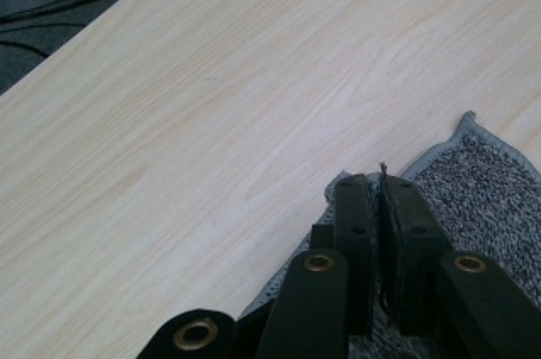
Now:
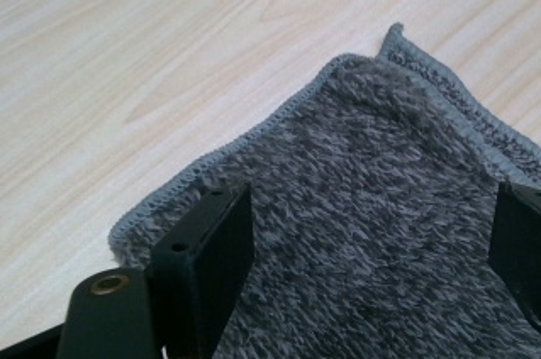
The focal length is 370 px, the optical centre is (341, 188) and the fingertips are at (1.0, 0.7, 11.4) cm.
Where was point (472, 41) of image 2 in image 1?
[538, 119]
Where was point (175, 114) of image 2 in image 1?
[285, 191]
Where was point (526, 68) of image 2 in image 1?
out of view
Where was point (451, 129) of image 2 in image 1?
[522, 205]
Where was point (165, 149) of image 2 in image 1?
[279, 222]
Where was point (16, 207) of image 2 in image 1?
[170, 268]
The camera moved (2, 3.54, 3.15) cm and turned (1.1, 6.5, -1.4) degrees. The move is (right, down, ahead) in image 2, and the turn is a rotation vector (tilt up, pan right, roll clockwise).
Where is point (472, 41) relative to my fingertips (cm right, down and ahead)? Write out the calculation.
In image 1: (538, 119)
Lens distortion: small
With the camera's turn undone = (538, 119) rotated by (-1.1, -6.5, 1.4) degrees = (488, 134)
Disparity in y = 134 − 41 = 93 px
Pixels from centre = 134 − 188 = -54 px
Depth = (focal length × move down − pixels from centre × move ahead) / disparity = (370 × 3.54 − (-54) × 3.15) / 93 = (1309.8 − (-170.1)) / 93 = 1479.9 / 93 = 15.9 cm
Right of the camera = (x − centre x) × depth / focal length = (472 − 341) × 15.9 / 370 = 5.6 cm
Down from the camera = (y − centre y) × depth / focal length = (41 − 188) × 15.9 / 370 = -6.3 cm
Offset = (right, down, depth) − fingertips = (5.6, -6.3, 15.9) − (1.0, 0.7, 11.4) = (4.6, -7.0, 4.5) cm
If I closed now, would that point be between the fingertips? no
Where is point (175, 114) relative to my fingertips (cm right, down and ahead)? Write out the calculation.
In image 1: (285, 191)
Lens distortion: small
With the camera's turn undone = (285, 191) rotated by (-1.1, -6.5, 1.4) degrees = (241, 196)
Disparity in y = 196 − 114 = 82 px
Pixels from centre = 196 − 188 = 8 px
Depth = (focal length × move down − pixels from centre × move ahead) / disparity = (370 × 3.54 − 8 × 3.15) / 82 = (1309.8 − 25.2) / 82 = 1284.6 / 82 = 15.7 cm
Right of the camera = (x − centre x) × depth / focal length = (175 − 341) × 15.7 / 370 = -7.0 cm
Down from the camera = (y − centre y) × depth / focal length = (114 − 188) × 15.7 / 370 = -3.1 cm
Offset = (right, down, depth) − fingertips = (-7.0, -3.1, 15.7) − (1.0, 0.7, 11.4) = (-8.0, -3.8, 4.3) cm
If I closed now, would that point be between the fingertips? no
